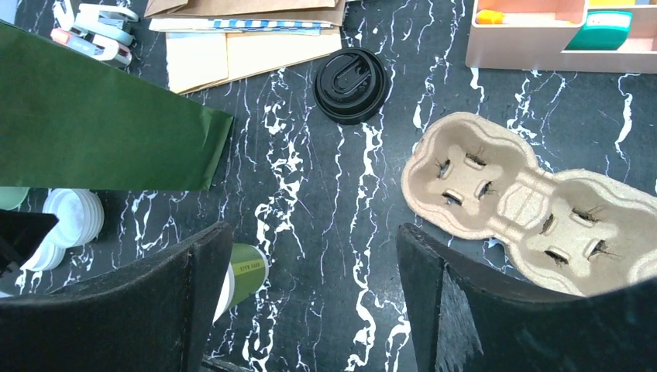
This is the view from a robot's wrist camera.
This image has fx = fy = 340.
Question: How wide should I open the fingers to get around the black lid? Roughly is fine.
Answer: The real-world width of the black lid is close to 81 mm.

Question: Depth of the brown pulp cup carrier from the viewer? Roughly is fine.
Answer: In camera coordinates, the brown pulp cup carrier has a depth of 310 mm.

